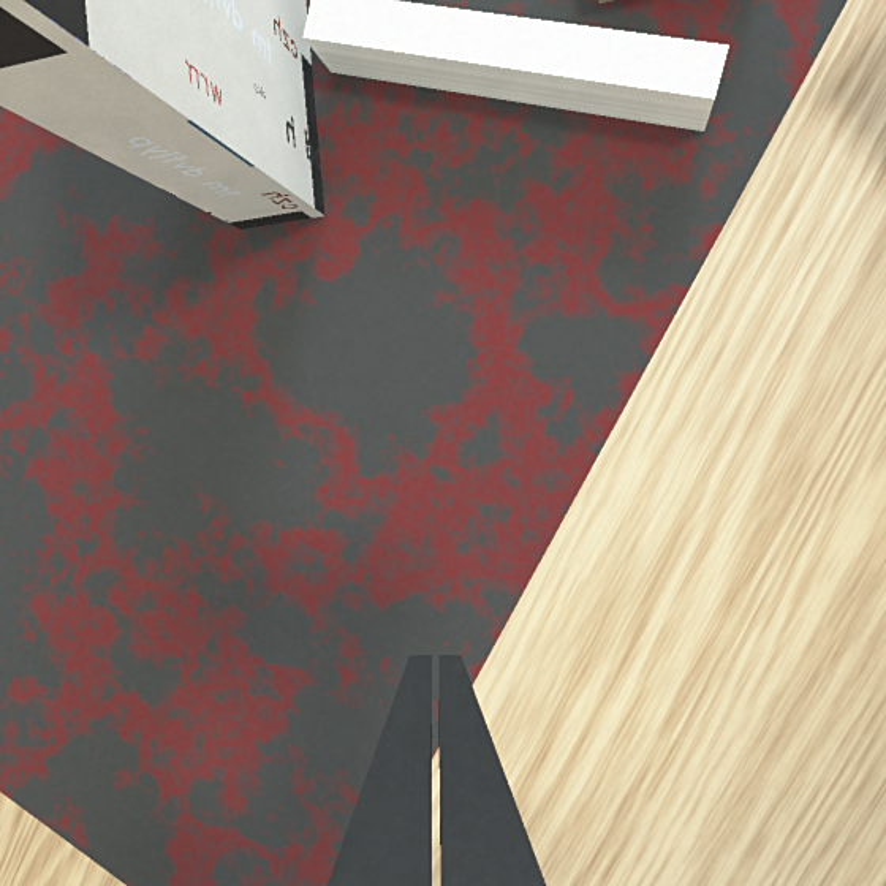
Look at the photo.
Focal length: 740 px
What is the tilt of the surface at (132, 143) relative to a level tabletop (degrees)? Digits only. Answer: 90
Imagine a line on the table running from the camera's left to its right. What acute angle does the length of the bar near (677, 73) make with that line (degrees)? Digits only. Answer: 14
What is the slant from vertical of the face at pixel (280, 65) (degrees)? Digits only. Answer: 0
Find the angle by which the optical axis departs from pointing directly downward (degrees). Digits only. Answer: 13
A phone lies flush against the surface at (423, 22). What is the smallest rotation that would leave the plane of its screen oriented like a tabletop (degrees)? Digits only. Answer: 0
